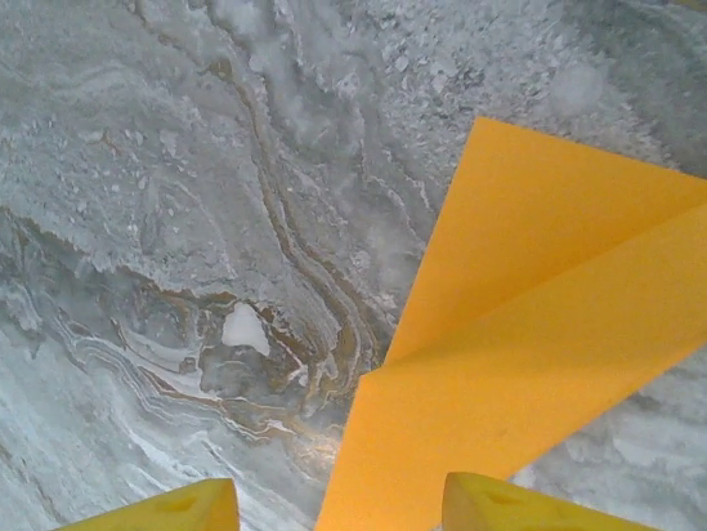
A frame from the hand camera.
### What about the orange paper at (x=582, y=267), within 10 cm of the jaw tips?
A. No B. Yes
B.

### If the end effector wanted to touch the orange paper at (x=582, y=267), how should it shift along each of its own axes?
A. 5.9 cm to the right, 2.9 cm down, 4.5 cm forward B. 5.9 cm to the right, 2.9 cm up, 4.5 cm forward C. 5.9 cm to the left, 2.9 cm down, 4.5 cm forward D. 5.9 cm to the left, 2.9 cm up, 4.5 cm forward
B.

